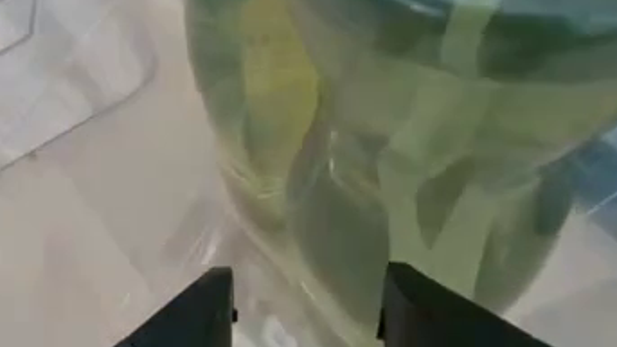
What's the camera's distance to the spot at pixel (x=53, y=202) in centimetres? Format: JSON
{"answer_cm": 24.6}
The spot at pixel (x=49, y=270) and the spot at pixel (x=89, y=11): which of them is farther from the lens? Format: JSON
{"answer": "spot at pixel (x=89, y=11)"}
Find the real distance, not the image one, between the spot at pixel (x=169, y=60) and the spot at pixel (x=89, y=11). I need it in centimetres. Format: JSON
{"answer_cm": 5.7}
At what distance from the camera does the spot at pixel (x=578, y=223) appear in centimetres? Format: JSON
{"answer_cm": 23.7}
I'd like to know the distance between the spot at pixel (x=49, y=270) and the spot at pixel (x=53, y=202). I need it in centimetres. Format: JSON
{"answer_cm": 3.1}
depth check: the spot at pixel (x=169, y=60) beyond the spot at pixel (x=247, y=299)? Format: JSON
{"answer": true}
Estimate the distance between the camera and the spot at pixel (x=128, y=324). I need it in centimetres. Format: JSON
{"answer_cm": 22.2}
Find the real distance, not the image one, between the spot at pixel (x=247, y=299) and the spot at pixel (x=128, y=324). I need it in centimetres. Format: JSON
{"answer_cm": 4.8}
